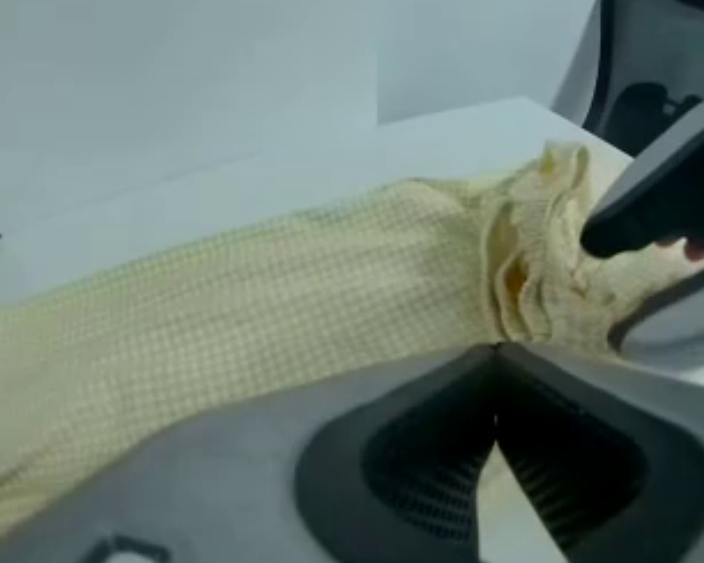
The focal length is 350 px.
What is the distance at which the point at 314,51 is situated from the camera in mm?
291

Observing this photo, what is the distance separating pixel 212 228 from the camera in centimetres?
28.8

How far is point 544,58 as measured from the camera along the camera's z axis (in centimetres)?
60.6

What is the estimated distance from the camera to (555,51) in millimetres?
599

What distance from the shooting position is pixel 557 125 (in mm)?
352

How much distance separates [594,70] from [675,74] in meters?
0.253

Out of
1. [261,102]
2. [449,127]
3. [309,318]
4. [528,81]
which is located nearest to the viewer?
[309,318]

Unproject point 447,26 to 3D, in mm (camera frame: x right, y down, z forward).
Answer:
(135, -437, 484)

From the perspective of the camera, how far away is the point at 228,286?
0.242 m

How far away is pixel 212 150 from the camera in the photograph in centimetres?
33.2

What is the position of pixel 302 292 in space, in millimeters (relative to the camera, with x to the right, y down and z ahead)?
(-30, 7, 228)

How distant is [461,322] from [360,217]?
0.115 meters

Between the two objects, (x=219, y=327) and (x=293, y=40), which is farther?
(x=293, y=40)

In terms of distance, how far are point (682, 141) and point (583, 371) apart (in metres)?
0.105

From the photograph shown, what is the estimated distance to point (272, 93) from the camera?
0.310m

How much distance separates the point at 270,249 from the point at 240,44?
17.6 centimetres

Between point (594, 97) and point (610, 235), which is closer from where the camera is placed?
point (610, 235)

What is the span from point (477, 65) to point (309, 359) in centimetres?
63.8

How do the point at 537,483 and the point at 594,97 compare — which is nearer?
the point at 537,483

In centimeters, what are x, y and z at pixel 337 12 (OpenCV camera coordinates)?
(-3.3, -23.6, 26.8)

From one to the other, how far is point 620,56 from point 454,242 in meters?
0.833

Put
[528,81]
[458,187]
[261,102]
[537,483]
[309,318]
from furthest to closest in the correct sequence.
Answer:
[528,81] > [261,102] > [458,187] > [309,318] > [537,483]

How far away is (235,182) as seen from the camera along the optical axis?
1.088 ft
